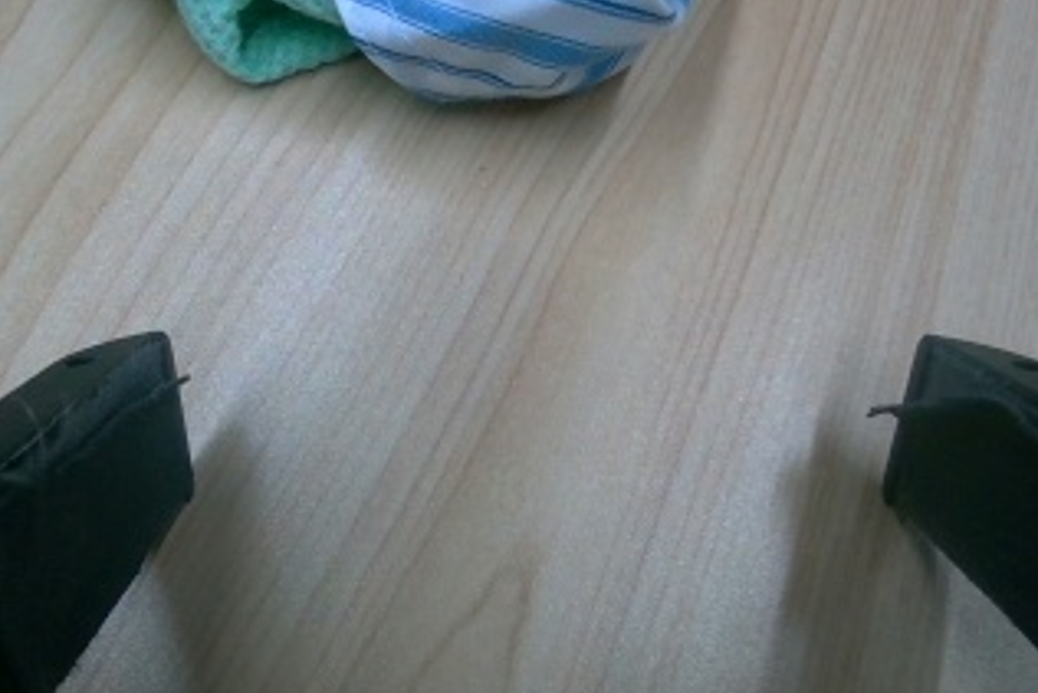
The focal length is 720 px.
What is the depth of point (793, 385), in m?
0.103
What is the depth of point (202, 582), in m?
0.092
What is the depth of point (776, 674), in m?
0.089
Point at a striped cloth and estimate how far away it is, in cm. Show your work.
Location: (474, 37)
Endpoints: (353, 39), (652, 39)
Size in the image = 652 − 353 = 299 px
Physical size ≈ 4.4 cm
Distance from the camera = focal length × physical size ÷ size in the image = 720 × 4.4 ÷ 299 = 10.6 cm
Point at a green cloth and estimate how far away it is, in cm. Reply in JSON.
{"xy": [264, 21], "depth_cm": 12.2}
